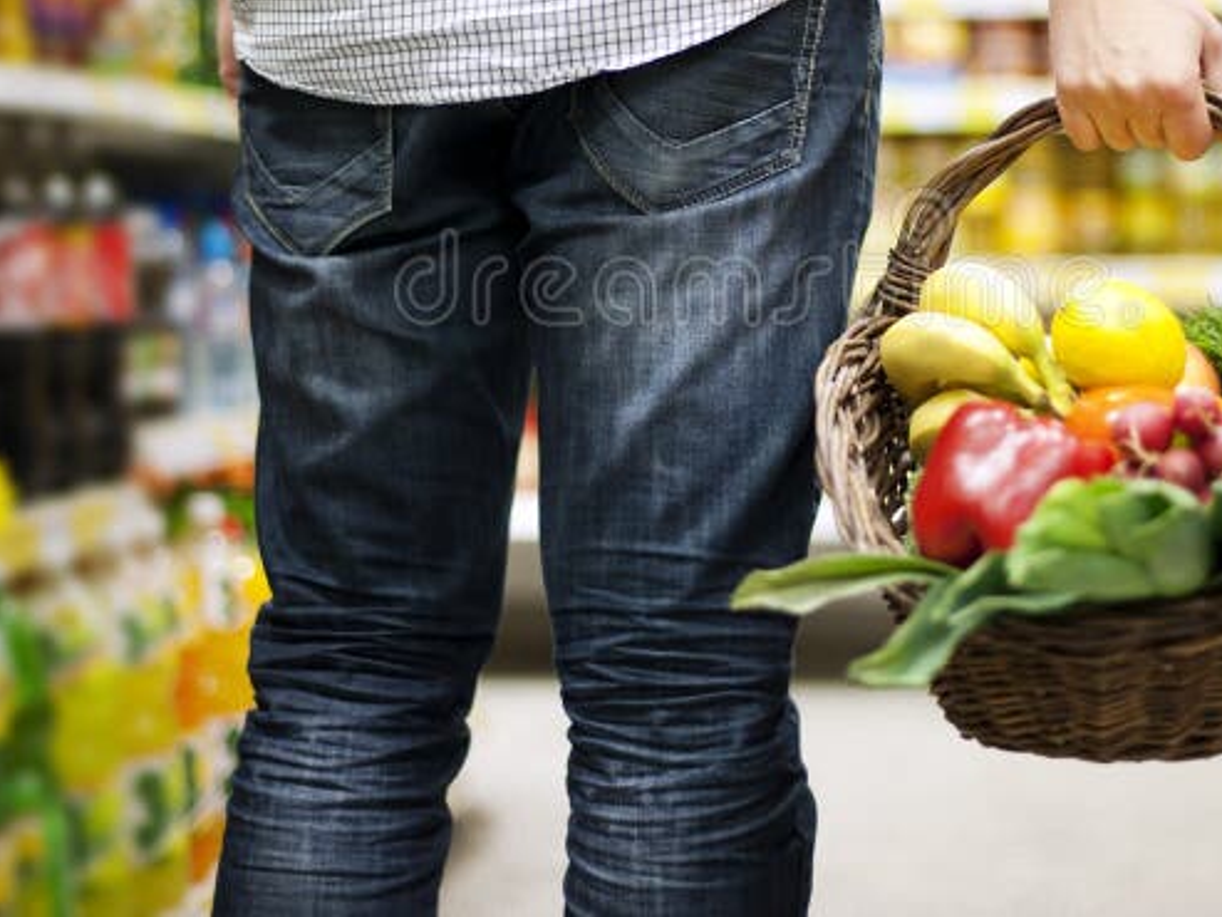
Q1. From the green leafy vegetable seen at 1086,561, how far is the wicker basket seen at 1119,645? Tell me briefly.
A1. 0.2 feet or so.

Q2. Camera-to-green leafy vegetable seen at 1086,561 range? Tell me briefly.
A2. About 5.8 feet.

